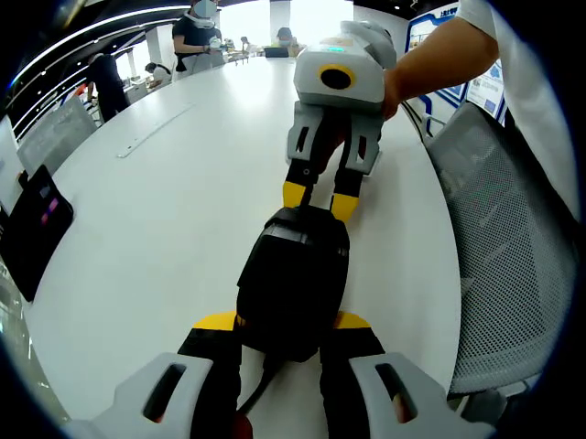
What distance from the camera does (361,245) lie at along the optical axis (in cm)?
17.7

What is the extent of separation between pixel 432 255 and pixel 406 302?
0.230ft

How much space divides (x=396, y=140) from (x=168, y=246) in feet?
1.34

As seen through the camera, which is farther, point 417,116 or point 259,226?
point 417,116

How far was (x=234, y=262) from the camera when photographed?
16.3 cm

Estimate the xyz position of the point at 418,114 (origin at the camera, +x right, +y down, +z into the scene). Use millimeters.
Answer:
(2046, -1691, 2166)

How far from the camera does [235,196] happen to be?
8.25 inches

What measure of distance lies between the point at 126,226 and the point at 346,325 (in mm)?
254

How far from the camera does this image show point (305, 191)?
17.2 centimetres

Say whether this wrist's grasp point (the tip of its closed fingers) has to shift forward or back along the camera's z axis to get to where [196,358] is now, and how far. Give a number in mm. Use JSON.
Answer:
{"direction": "back", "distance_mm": 59}

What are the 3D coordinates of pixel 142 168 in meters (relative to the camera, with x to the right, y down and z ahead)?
(-0.243, -0.090, 0.247)

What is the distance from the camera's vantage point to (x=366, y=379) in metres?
0.05

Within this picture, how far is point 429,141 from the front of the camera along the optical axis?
30.3 centimetres

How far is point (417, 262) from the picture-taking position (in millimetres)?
165

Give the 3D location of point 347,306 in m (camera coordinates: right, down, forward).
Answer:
(0.048, 0.069, 0.143)

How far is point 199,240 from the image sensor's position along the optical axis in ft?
0.57

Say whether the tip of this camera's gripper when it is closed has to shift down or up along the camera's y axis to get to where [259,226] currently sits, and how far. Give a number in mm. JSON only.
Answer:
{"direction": "up", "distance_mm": 55}

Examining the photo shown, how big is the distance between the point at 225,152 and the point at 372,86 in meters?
0.22

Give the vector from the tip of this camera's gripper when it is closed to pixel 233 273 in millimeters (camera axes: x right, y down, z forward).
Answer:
(-50, -15, 41)

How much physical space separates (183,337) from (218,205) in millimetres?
138

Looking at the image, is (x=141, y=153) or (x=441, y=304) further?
(x=141, y=153)

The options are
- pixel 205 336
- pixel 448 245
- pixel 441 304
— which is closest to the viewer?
pixel 205 336

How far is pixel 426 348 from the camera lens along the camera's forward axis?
4.46 inches

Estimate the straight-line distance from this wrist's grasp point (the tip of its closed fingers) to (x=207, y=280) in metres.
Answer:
0.08

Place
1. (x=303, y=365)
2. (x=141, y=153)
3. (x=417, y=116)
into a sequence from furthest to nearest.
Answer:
1. (x=417, y=116)
2. (x=141, y=153)
3. (x=303, y=365)

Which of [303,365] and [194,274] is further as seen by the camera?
[194,274]

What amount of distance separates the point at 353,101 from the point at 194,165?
0.718 ft
